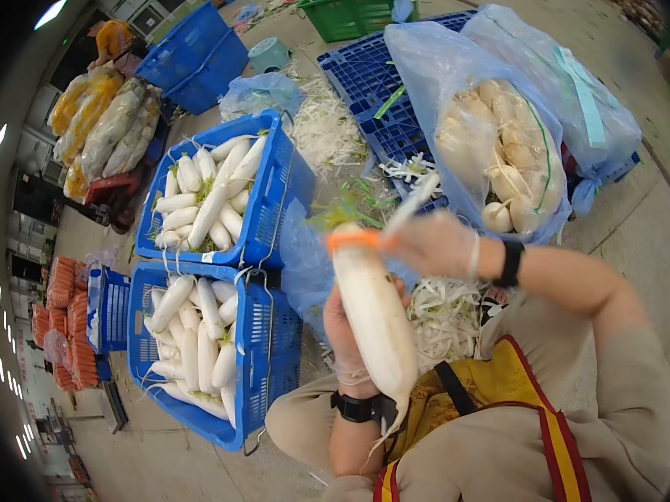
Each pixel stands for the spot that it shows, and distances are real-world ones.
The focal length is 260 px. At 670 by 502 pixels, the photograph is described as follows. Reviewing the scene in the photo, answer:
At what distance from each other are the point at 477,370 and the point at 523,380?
5.57 inches

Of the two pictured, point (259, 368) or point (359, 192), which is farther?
point (359, 192)

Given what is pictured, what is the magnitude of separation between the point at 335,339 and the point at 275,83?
1.201m

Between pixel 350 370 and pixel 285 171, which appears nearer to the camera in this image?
pixel 350 370

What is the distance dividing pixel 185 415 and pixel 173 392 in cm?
11.3

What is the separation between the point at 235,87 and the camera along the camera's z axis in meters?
1.012

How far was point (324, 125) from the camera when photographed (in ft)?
3.369

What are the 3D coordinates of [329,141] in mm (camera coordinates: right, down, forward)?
(-28, -452, 993)

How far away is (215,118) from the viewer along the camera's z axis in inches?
64.12

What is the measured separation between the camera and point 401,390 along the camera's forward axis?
23.6 cm

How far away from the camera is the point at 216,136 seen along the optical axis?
31.84 inches

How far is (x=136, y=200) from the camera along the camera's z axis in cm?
183.4

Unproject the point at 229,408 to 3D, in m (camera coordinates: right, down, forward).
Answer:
(-0.299, 0.425, 0.566)

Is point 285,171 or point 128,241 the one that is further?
point 128,241

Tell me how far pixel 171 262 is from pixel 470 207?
33.31 inches

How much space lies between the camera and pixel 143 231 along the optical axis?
2.790 ft

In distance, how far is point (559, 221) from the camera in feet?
1.295

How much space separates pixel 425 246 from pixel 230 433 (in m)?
0.678

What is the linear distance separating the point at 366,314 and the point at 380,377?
69 mm

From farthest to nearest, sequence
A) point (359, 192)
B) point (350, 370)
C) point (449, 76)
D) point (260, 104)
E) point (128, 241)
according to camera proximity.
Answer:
point (128, 241)
point (260, 104)
point (359, 192)
point (449, 76)
point (350, 370)

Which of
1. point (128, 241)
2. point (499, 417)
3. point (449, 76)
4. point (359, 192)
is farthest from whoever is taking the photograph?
point (128, 241)

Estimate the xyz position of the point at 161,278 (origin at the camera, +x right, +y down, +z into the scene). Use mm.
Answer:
(-708, 106, 872)

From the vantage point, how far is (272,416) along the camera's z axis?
341 millimetres
